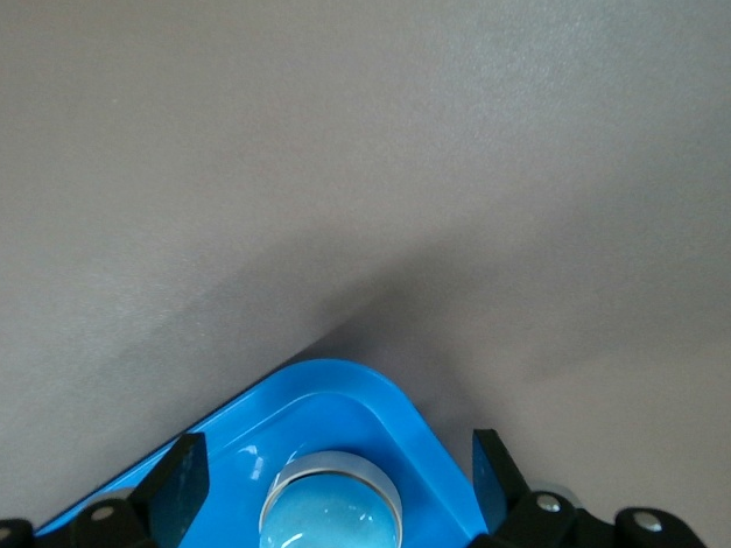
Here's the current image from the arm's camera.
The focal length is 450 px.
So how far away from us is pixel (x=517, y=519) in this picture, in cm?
Roughly 9.8 centimetres.
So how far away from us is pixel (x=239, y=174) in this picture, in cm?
Roughly 18.6 centimetres.
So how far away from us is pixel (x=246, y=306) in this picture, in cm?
Roughly 19.6 centimetres.
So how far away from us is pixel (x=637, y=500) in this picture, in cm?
Roughly 20.3 centimetres.
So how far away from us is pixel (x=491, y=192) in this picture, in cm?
Roughly 18.2 centimetres.
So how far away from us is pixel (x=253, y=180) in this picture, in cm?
Roughly 18.7 centimetres.
